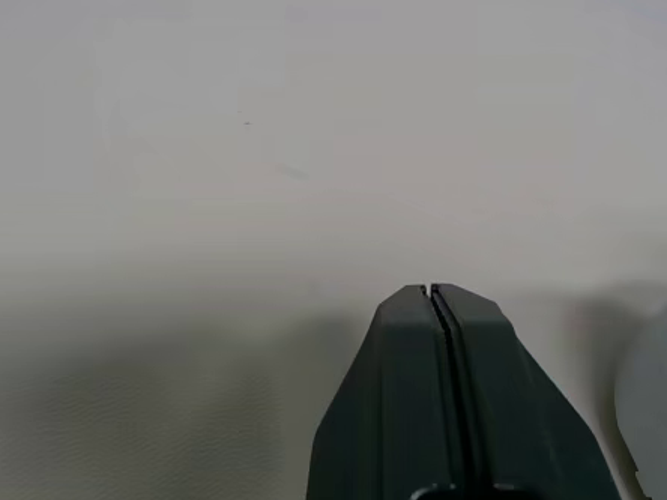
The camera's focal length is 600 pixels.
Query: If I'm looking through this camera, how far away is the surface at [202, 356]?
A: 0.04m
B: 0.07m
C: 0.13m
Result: C
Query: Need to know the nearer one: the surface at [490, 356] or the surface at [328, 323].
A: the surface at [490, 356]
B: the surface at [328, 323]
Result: A
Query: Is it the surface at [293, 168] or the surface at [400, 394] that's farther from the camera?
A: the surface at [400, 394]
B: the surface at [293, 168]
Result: B
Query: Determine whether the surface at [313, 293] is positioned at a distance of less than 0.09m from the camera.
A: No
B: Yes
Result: A
